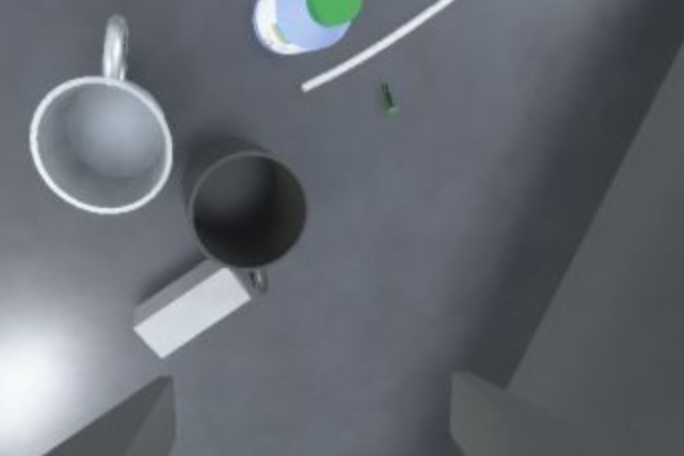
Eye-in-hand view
Prompt: What is the Euclidean distance from the gripper fingertips to the bottle? Measure in cm. Tell me briefly.
Response: About 23.5 cm straight-line.

Prompt: Should the TCP slide left or right to align with the mug at <103, 137>? Tell me briefly.
Response: My answer: left.

Prompt: how far sideways is the block from the tool tip
Measure in cm. Tell me briefly.
Response: Close to 8.4 cm left.

